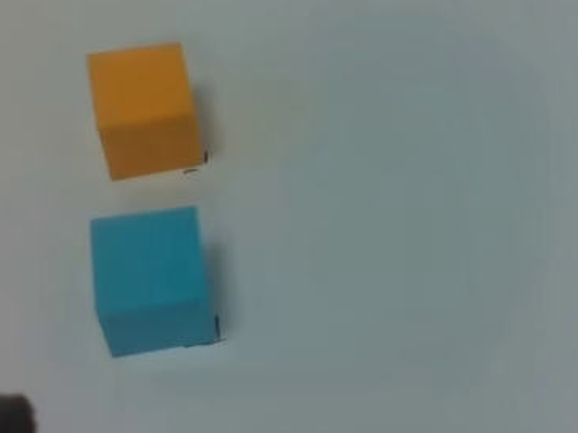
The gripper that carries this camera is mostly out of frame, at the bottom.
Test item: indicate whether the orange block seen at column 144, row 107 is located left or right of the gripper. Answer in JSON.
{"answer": "left"}
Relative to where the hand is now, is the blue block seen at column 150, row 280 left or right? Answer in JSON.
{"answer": "left"}
